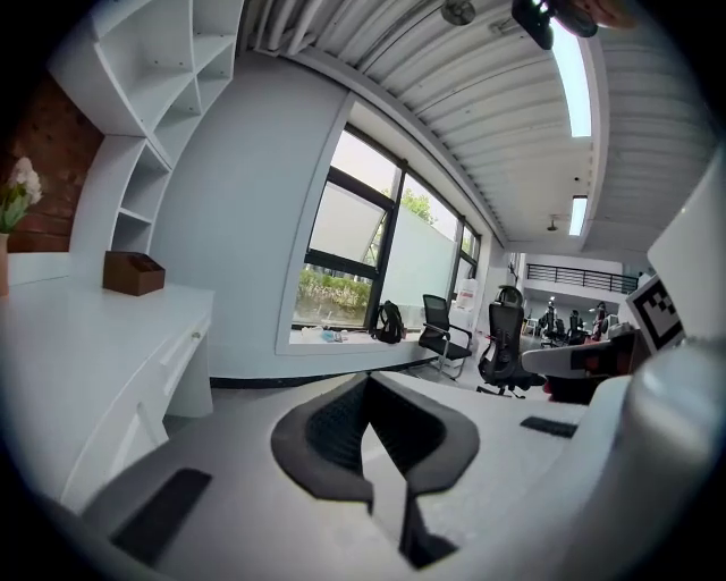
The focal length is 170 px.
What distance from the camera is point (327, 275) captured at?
1597 millimetres

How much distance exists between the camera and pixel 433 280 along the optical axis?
2.552 metres

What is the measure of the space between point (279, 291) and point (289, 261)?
21.5 centimetres

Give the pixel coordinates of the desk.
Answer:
(78, 340)

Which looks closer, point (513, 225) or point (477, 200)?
point (477, 200)

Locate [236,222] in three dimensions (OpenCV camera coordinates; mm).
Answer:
(-789, -406, 874)

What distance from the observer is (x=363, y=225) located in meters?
1.788

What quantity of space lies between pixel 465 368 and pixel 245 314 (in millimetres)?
2807

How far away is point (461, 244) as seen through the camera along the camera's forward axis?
2780mm

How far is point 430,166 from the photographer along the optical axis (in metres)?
1.855

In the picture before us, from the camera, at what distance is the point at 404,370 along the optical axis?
1945 millimetres

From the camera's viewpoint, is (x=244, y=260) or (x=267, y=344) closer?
(x=244, y=260)

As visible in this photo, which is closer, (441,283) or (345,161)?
(345,161)

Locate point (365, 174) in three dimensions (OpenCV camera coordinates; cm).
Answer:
(1.3, -127.7, 170.0)

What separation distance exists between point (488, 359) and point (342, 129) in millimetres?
2376

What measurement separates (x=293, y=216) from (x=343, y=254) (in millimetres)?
694

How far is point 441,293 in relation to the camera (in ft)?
8.930

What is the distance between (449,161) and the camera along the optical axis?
1.805 metres
